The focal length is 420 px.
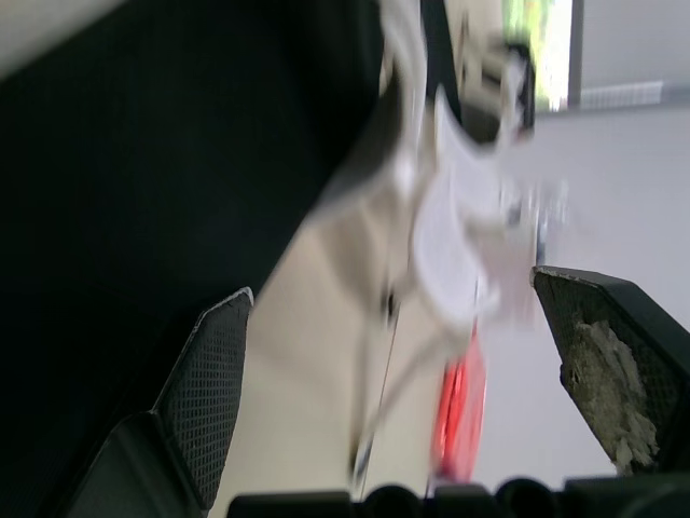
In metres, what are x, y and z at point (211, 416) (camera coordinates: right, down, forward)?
(-0.024, 0.028, 0.075)

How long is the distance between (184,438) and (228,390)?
0.060ft

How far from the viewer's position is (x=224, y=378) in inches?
3.23

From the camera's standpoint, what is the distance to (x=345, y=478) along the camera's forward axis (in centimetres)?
24.7

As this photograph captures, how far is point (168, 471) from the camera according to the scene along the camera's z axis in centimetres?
6.4

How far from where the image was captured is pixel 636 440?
0.07 meters

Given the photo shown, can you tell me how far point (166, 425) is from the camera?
0.06 meters

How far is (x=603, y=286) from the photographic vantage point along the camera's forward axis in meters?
0.08

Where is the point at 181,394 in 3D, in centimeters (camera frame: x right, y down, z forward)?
(-2.6, 2.1, 6.5)

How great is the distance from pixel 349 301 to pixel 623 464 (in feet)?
0.57

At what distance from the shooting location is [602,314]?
0.07m

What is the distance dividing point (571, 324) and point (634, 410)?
2.0cm

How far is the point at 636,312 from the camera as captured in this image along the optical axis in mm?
69

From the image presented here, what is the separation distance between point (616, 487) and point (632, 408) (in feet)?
0.06

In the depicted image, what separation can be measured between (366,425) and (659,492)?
24.4 cm

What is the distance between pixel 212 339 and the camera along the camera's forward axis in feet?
0.26

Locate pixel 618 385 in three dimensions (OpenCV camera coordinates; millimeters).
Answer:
(46, 21, 71)
